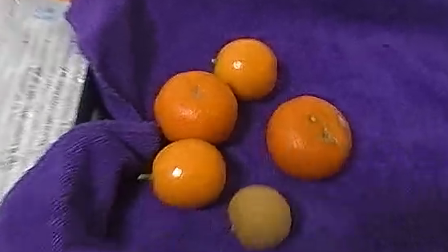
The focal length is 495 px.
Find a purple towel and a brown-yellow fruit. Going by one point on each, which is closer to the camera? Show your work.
Purple towel: pixel (383, 64), depth ≈ 31.9 cm
Brown-yellow fruit: pixel (259, 217), depth ≈ 20.7 cm
Comparison: 20.7 < 31.9
Answer: brown-yellow fruit
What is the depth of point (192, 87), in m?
0.23
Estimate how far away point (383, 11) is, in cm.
33.3
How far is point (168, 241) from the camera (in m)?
0.21
